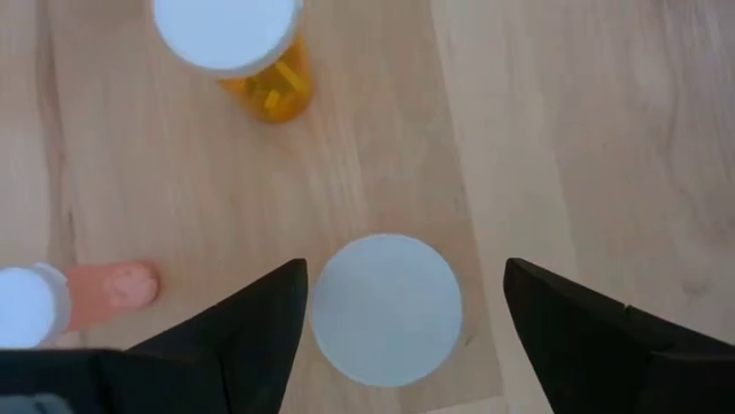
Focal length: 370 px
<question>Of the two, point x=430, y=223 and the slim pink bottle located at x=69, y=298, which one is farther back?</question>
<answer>point x=430, y=223</answer>
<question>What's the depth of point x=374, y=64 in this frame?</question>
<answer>0.183 m</answer>
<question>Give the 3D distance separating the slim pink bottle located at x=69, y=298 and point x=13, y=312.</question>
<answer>0.014 m</answer>
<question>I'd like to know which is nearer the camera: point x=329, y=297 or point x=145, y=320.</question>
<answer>point x=329, y=297</answer>
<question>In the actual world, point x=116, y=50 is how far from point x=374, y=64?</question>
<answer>0.128 m</answer>
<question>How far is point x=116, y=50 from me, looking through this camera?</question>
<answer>0.182 m</answer>
